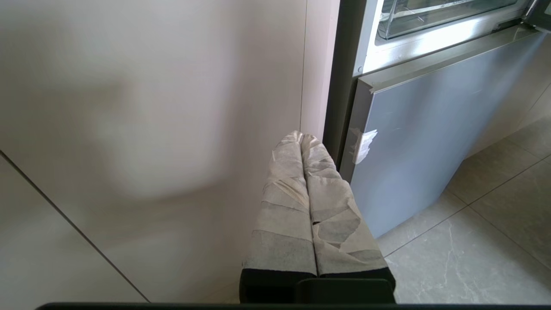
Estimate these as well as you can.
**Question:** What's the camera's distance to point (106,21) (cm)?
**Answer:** 32.3 cm

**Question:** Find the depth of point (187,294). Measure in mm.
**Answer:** 839 mm

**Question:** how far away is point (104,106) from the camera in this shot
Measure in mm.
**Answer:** 381 mm

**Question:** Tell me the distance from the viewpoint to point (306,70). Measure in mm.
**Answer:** 519 mm

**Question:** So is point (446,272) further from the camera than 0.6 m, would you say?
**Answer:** yes

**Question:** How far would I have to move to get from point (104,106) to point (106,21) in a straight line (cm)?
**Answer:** 11.1 cm

